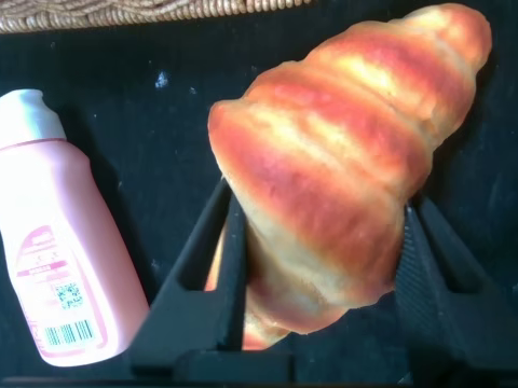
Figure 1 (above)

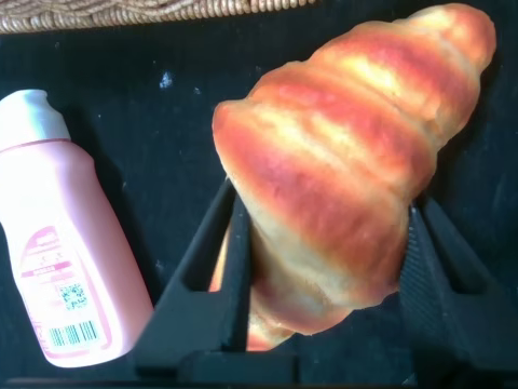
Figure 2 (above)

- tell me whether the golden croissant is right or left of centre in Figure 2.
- right
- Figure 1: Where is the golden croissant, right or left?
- right
